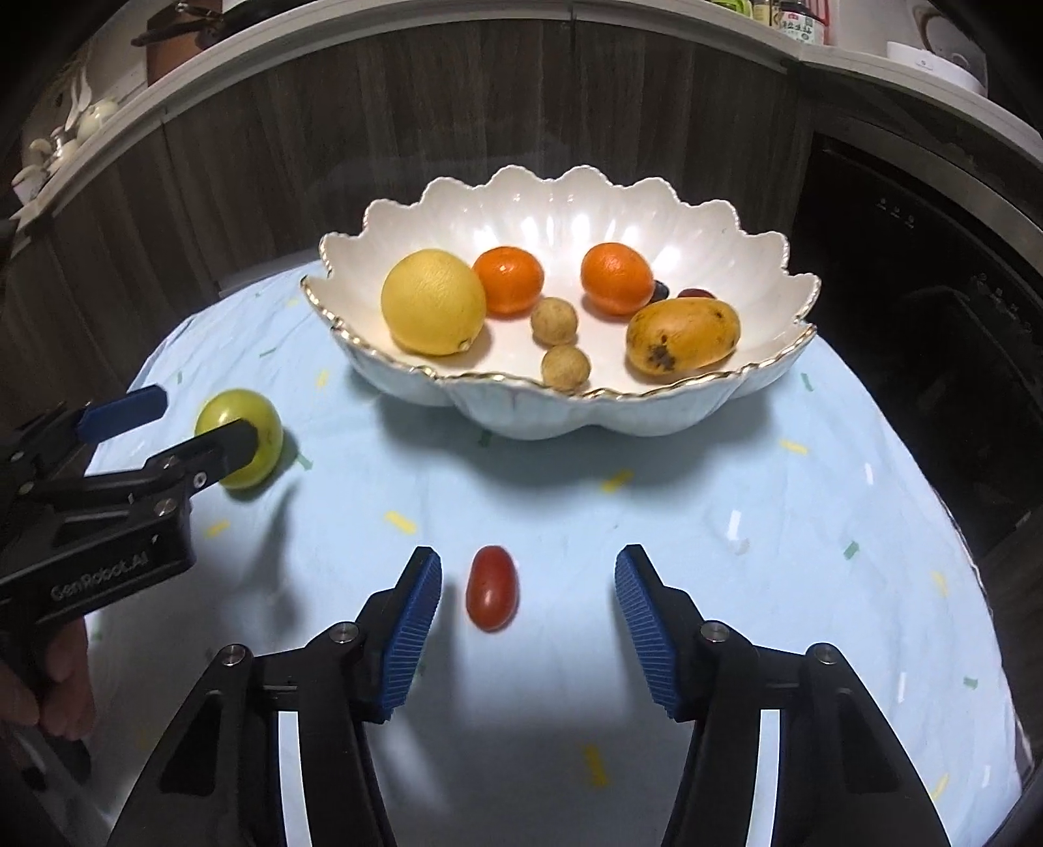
To reach the mango, the small red oblong fruit at (494, 577) would have to move horizontally in the image, toward the right.
the depth move for the scalloped bowl at (690, 245) to reach the mango, relative to the camera, is closer
For the mango versus the small red oblong fruit at (494, 577) in the camera frame, the vertical direction is up.
In this photo, the way the scalloped bowl at (690, 245) must go, left or right, to reach the small red oblong fruit at (494, 577) is left.
